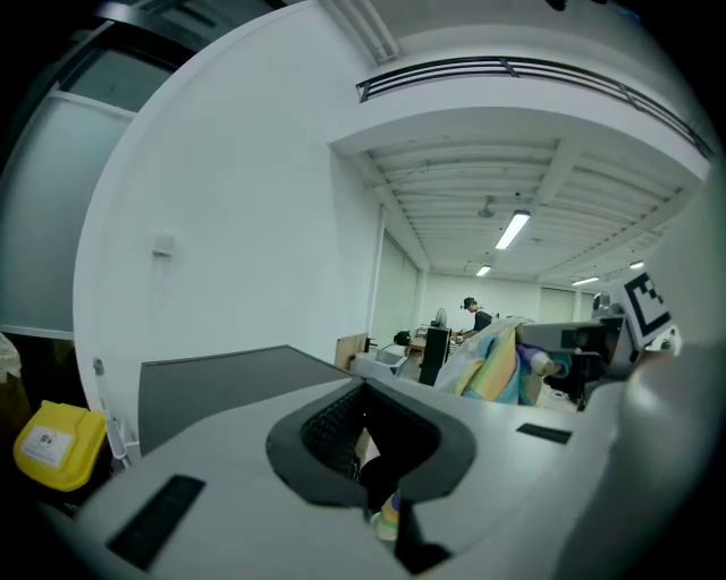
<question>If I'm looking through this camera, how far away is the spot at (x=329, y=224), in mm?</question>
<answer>About 1366 mm.</answer>
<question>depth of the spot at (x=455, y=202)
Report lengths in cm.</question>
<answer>About 212.2 cm.</answer>
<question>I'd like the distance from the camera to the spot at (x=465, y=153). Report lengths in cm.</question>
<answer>About 125.5 cm.</answer>
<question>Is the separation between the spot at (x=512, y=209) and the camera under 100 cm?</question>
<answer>No.</answer>
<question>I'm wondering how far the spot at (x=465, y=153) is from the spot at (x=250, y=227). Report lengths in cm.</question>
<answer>About 197.4 cm.</answer>
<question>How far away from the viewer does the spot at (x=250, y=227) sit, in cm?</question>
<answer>About 80.4 cm.</answer>
